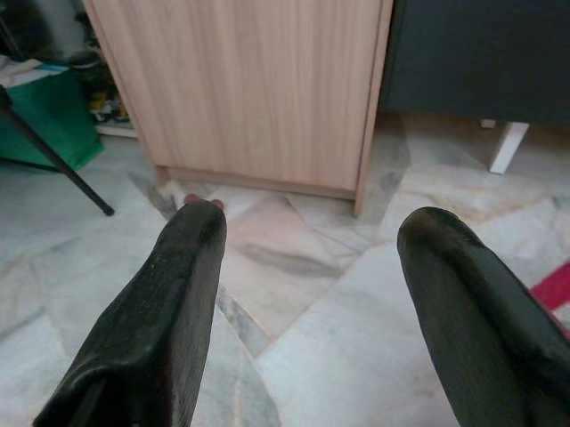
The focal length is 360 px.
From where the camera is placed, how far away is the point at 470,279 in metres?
0.069

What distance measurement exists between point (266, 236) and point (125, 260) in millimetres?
347

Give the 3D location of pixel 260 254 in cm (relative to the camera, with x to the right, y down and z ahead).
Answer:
(-6.3, 10.3, 86.3)

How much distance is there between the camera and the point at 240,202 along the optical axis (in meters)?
0.985

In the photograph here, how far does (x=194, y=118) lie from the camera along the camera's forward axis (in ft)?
2.739

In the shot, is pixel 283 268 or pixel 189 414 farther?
pixel 283 268

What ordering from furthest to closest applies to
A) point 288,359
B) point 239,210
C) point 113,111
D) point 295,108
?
point 113,111 > point 239,210 > point 295,108 > point 288,359

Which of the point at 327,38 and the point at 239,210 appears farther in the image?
the point at 239,210

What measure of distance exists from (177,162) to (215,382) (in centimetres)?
55.7

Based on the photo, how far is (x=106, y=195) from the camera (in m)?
1.030

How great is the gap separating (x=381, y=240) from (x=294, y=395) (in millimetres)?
418

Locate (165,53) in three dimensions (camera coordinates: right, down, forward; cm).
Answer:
(-24.9, -32.5, 73.1)

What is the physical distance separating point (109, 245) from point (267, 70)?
578 mm

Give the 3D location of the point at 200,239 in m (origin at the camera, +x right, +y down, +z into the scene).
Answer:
(-0.019, 0.006, 0.079)

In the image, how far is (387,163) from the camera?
3.569 feet

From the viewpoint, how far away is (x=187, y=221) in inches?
3.49

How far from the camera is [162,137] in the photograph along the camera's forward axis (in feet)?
2.950

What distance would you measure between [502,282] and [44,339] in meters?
0.901

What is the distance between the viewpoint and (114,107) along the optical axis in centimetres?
125.5

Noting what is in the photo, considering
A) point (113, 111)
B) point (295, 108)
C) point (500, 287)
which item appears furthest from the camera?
point (113, 111)

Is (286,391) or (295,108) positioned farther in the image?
(295,108)

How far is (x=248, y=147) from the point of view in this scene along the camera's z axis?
85.7cm

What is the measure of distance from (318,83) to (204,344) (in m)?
0.682
